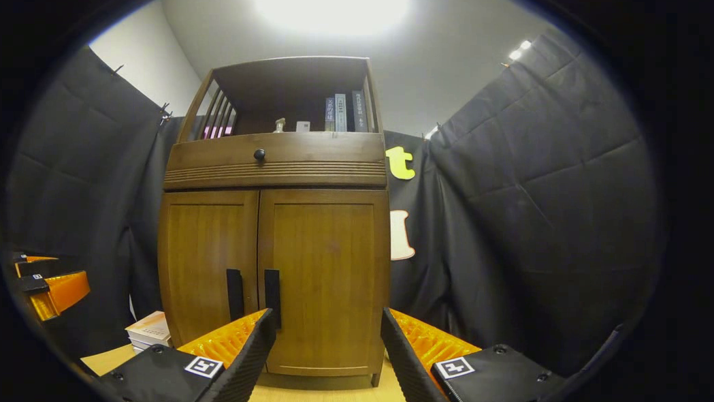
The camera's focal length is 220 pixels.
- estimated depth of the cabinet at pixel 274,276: 38.1 cm
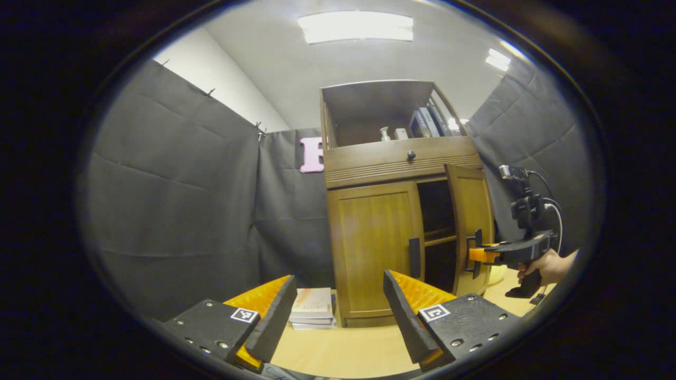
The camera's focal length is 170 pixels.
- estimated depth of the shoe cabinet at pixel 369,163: 56.8 cm
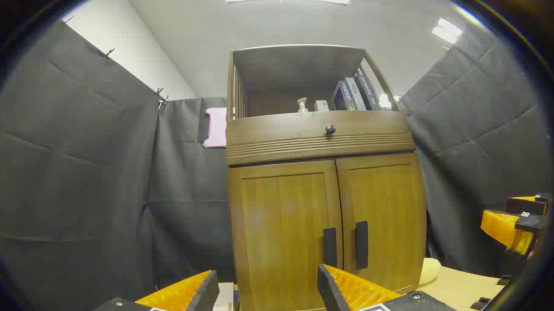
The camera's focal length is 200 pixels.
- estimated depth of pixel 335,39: 199.7 cm
